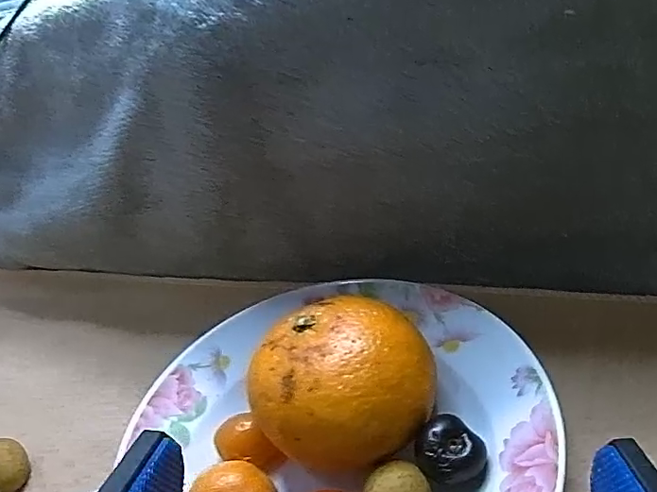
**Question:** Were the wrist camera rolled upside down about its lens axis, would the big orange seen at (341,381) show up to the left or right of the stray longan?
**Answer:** left

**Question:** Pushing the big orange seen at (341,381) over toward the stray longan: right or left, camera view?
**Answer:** left

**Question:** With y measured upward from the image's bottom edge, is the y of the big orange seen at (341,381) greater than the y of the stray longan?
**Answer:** yes

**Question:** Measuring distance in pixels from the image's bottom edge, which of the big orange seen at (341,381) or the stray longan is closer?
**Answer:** the stray longan

